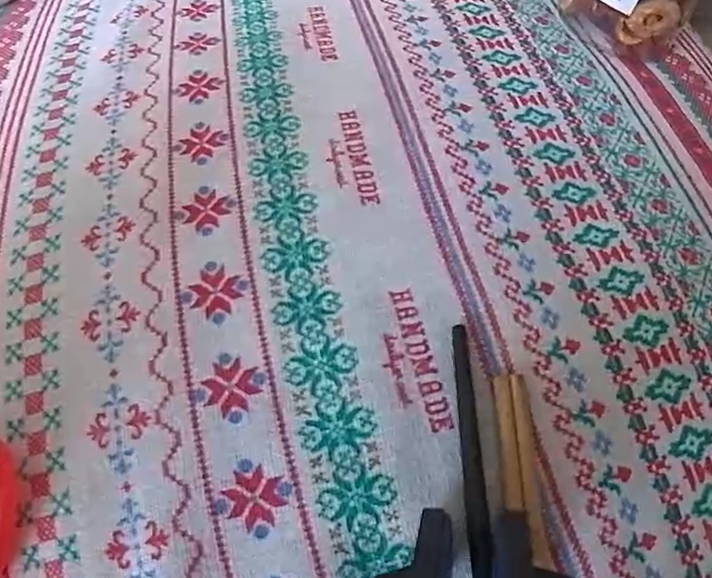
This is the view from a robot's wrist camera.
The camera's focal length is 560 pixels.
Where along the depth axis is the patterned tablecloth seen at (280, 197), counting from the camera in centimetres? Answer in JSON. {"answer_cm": 16.7}
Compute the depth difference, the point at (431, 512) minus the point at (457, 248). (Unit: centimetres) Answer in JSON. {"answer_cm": -5.0}
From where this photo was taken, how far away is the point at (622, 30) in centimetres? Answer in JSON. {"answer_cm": 21.2}
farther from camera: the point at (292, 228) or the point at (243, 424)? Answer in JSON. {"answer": "point at (292, 228)"}
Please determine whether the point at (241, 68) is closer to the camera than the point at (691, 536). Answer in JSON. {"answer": false}
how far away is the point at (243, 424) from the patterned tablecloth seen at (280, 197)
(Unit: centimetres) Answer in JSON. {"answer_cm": 6.9}
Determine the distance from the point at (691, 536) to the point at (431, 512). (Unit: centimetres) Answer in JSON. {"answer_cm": 7.4}
